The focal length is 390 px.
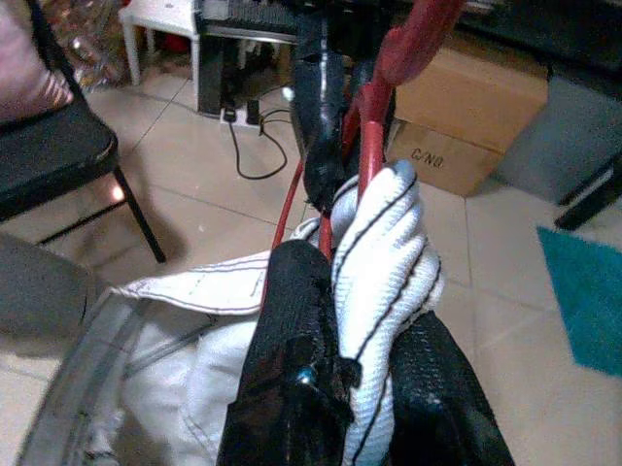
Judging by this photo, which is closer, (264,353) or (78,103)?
(264,353)

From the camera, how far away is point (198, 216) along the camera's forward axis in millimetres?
1017

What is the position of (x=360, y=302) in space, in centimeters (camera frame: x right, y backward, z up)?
(0.8, -6.2, -1.1)

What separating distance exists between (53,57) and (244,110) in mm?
612

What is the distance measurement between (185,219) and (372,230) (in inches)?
39.15

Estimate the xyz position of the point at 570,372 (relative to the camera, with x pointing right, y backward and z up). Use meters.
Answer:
(0.662, -1.006, -0.363)

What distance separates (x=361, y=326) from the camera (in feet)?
0.199

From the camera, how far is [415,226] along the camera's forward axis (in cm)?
7.0

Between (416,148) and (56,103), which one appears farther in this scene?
(416,148)

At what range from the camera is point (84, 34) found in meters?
1.123

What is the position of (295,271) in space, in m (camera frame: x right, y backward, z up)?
(-0.003, -0.072, -0.007)

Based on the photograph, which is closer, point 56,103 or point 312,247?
point 312,247

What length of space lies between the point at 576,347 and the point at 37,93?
1.375m

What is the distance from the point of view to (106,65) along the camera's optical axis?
121.0 centimetres

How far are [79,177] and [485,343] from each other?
980 millimetres

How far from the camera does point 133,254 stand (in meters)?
0.928

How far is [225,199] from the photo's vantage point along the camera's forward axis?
1066 mm

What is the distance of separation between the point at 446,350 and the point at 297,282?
27mm

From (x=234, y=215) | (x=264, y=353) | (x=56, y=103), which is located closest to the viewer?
(x=264, y=353)

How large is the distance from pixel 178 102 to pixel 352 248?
1368 millimetres

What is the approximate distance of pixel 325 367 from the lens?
5.6cm

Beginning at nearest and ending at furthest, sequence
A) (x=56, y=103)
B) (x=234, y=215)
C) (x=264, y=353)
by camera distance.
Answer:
1. (x=264, y=353)
2. (x=56, y=103)
3. (x=234, y=215)

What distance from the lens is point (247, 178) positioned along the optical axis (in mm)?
1131
